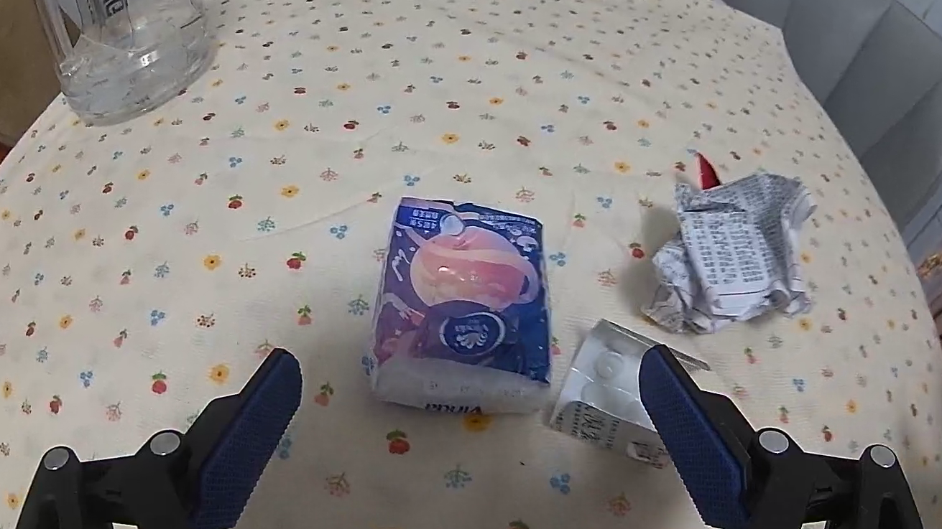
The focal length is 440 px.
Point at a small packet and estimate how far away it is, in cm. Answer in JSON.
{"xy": [461, 339], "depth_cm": 12.9}
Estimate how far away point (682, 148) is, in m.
0.234
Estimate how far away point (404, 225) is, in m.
0.156
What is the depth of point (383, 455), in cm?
12.2
